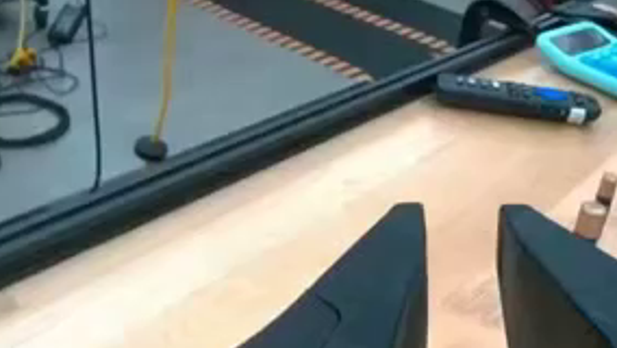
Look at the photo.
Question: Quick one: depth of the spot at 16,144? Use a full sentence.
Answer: Along the camera's viewing axis, the spot at 16,144 is 2055mm out.

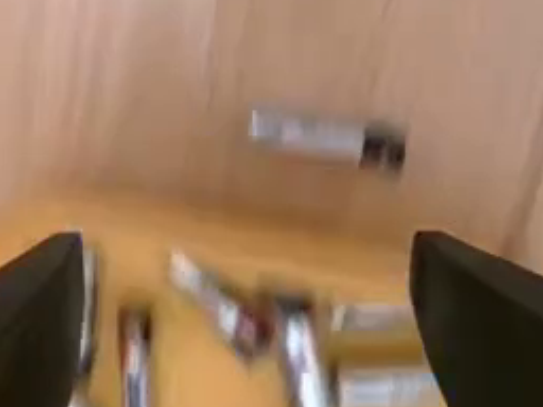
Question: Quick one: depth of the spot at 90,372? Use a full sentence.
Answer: Along the camera's viewing axis, the spot at 90,372 is 205mm out.

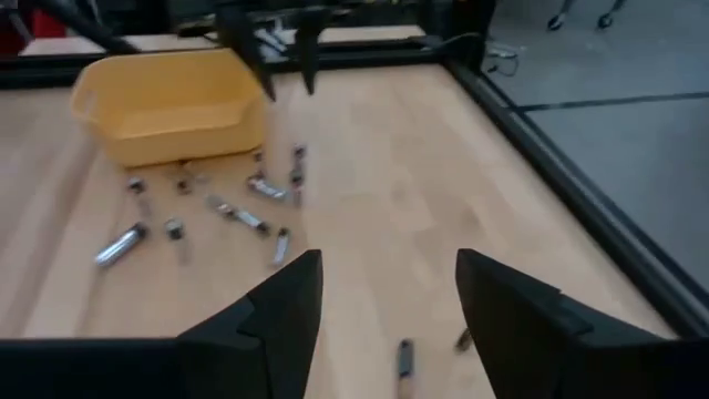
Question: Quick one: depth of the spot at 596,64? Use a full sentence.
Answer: Along the camera's viewing axis, the spot at 596,64 is 2857mm out.

